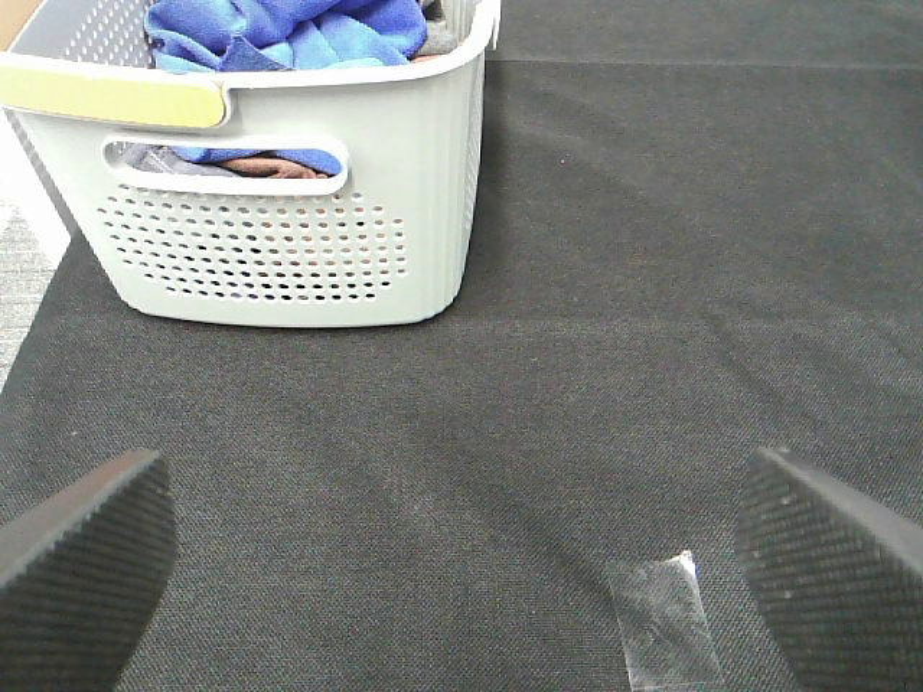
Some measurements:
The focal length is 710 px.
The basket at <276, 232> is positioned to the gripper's left.
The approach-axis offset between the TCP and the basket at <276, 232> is 28.3 cm.
